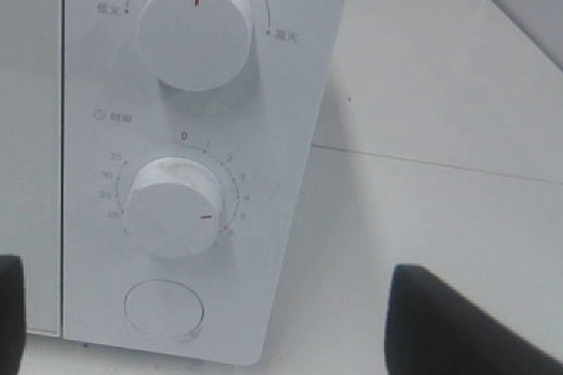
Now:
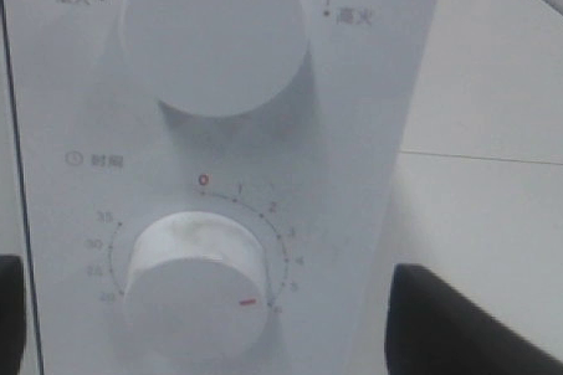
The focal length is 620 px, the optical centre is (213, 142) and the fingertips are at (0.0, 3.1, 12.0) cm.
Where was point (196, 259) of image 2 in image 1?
[173, 184]
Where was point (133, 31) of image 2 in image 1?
[144, 35]
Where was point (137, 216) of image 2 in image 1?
[137, 158]
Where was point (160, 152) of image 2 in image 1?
[156, 114]
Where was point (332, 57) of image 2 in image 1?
[271, 60]
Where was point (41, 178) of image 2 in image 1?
[76, 127]
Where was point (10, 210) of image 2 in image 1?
[53, 149]
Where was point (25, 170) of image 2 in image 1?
[65, 121]
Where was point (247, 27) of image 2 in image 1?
[213, 38]
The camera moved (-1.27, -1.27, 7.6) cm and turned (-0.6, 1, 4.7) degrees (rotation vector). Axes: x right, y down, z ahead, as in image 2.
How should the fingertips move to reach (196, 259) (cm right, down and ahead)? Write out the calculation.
In image 1: (173, 184)
Lens distortion: small
With the camera's turn undone = (173, 184) rotated by (0.6, -1, -4.7) degrees = (165, 181)
Disparity in y = 181 - 259 = -78 px
Pixels from centre = 181 - 142 = 39 px
Depth = (focal length * move down - pixels from centre * move ahead) / disparity = (620 * (-1.27) - 39 * 7.6) / (-78) = (-787.4 - 296.4) / (-78) = -1083.8 / (-78) = 13.9 cm
Right of the camera = (x - centre x) * depth / focal length = (196 - 213) * 13.9 / 620 = -0.4 cm
Down from the camera = (y - centre y) * depth / focal length = (259 - 142) * 13.9 / 620 = 2.6 cm
From the fingertips = (right, down, depth) - fingertips = (-0.4, 2.6, 13.9) - (0.0, 3.1, 12.0) = (-0.4, -0.5, 1.9) cm
Between the fingers? no
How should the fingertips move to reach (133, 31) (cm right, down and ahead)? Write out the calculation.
In image 1: (144, 35)
Lens distortion: small
With the camera's turn undone = (144, 35) rotated by (0.6, -1, -4.7) degrees = (124, 35)
Disparity in x = 124 - 133 = -9 px, too small to triangulate
Estimated depth ~ 11.9 cm
Right of the camera = (x - centre x) * depth / focal length = (133 - 213) * 11.9 / 620 = -1.5 cm
Down from the camera = (y - centre y) * depth / focal length = (31 - 142) * 11.9 / 620 = -2.1 cm
From the fingertips = (right, down, depth) - fingertips = (-1.5, -2.1, 11.9) - (0.0, 3.1, 12.0) = (-1.5, -5.2, -0.1) cm
Between the fingers? no
